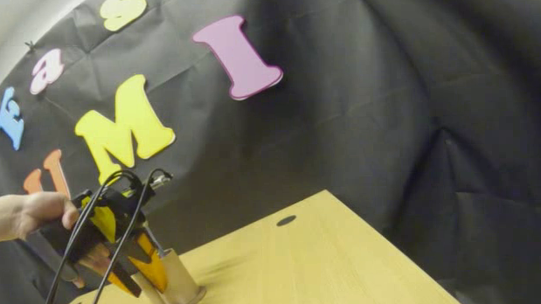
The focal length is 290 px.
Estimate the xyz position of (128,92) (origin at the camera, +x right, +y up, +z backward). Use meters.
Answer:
(-0.474, 0.261, -0.867)

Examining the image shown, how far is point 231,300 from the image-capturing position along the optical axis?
0.35 m

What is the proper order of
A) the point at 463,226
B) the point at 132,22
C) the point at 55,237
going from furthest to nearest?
the point at 132,22 > the point at 463,226 > the point at 55,237

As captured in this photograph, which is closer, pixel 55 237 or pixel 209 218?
pixel 55 237

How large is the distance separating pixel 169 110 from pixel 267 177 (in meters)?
0.39

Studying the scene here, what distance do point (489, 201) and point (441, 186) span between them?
0.533ft

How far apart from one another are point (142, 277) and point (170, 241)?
0.47m

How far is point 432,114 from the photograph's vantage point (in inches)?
28.04

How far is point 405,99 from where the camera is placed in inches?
28.70

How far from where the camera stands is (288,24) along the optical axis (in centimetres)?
80.1

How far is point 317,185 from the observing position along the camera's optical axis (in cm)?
79.8

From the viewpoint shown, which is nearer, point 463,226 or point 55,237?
point 55,237

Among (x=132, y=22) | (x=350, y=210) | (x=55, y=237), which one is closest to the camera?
(x=55, y=237)

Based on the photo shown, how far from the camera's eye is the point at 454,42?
0.53m

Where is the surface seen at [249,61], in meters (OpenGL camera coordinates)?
(-0.058, 0.308, -0.792)

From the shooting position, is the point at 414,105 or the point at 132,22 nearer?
the point at 414,105

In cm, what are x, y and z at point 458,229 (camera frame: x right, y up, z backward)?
(59.1, -23.2, -70.3)

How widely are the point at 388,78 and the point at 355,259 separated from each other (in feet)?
2.04

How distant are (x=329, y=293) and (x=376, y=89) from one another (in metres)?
0.66

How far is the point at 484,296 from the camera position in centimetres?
56.2

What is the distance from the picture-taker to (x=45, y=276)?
2.904ft

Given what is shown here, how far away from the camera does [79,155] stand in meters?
0.90

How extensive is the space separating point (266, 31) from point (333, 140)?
0.44 meters
